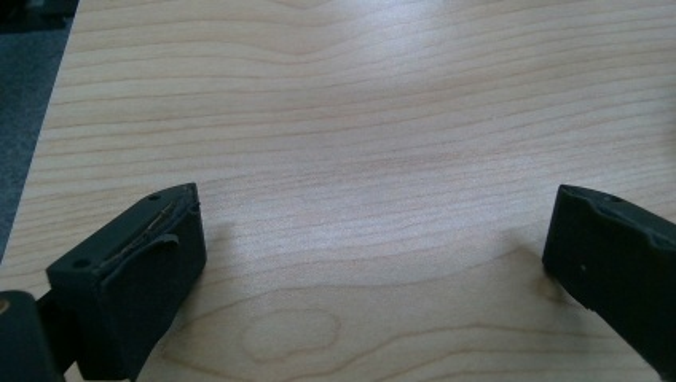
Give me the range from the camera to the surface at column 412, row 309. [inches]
Roughly 3.6 inches.
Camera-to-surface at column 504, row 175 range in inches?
About 4.2 inches from the camera.
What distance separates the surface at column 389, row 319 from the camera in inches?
The surface at column 389, row 319 sits about 3.6 inches away.
